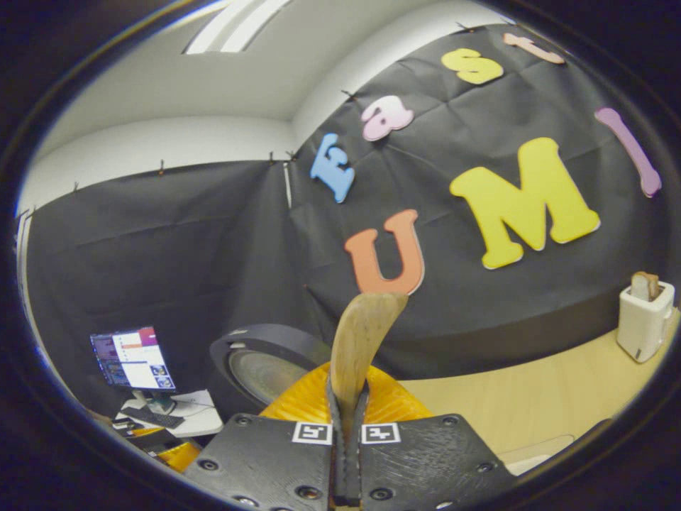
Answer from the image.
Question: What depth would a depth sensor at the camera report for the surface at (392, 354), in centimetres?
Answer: The surface at (392, 354) sits about 80.1 centimetres away.

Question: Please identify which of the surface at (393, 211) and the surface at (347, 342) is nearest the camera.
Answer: the surface at (347, 342)

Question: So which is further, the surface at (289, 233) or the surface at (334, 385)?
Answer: That would be the surface at (289, 233).

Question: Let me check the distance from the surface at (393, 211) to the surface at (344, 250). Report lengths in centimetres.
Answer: approx 30.5 centimetres

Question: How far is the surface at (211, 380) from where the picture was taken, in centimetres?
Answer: That's 86.3 centimetres.

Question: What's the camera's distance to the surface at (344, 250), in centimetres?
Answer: Estimated at 100.2 centimetres.

